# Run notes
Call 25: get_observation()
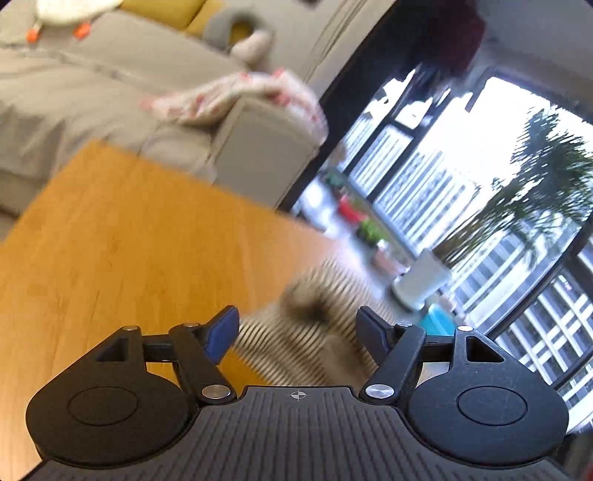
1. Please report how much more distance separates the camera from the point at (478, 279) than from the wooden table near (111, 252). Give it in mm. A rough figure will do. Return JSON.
{"estimate_mm": 1683}
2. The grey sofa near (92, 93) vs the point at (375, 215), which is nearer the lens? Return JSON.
{"estimate": "grey sofa near (92, 93)"}
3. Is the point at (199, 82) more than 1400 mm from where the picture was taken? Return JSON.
{"estimate": false}
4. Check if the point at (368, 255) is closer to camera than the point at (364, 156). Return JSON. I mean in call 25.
{"estimate": true}
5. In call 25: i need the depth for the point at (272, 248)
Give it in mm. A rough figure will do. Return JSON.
{"estimate_mm": 407}
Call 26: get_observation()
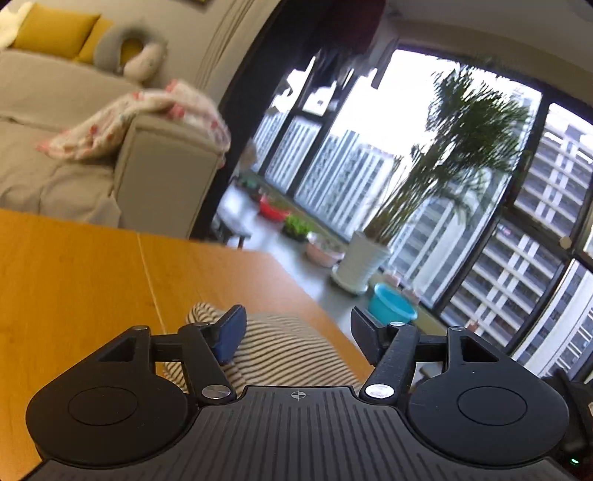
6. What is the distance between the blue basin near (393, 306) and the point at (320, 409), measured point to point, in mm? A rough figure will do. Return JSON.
{"estimate_mm": 1930}
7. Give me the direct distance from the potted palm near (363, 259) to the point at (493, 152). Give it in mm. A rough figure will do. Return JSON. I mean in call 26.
{"estimate_mm": 1262}
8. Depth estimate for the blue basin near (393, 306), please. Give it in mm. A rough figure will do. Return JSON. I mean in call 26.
{"estimate_mm": 1827}
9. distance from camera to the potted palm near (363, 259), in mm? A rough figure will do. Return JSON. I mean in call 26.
{"estimate_mm": 1923}
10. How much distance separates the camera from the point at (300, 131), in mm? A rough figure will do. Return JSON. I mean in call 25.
{"estimate_mm": 708}
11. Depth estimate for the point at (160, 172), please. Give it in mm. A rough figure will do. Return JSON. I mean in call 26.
{"estimate_mm": 590}
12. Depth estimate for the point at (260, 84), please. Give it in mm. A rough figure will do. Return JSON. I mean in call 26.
{"estimate_mm": 1091}
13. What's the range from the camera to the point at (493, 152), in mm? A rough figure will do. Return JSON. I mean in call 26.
{"estimate_mm": 1535}
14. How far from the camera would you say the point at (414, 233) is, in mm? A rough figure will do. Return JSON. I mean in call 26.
{"estimate_mm": 2181}
